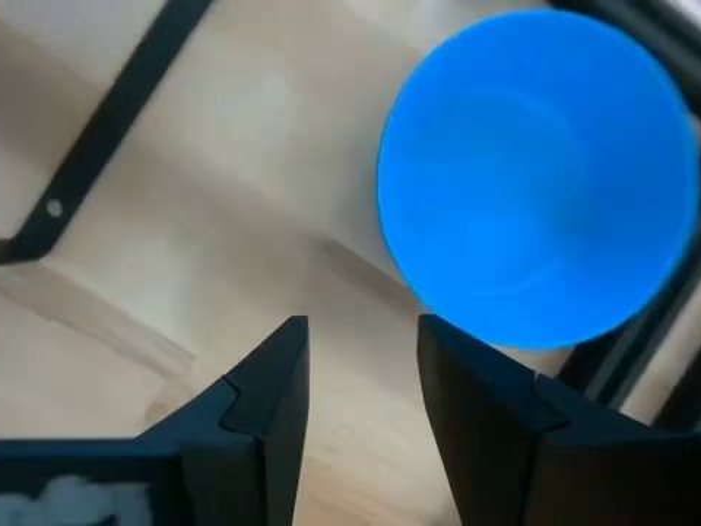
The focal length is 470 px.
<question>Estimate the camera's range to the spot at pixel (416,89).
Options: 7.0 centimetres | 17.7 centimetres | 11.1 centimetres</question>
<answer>17.7 centimetres</answer>
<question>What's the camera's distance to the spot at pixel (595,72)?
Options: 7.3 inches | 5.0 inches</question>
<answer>7.3 inches</answer>
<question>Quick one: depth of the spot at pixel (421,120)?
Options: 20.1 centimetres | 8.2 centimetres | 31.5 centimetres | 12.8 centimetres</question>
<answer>20.1 centimetres</answer>
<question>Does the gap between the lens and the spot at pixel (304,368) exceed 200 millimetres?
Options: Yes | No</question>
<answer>No</answer>
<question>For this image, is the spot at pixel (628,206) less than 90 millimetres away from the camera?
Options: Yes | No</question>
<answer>No</answer>
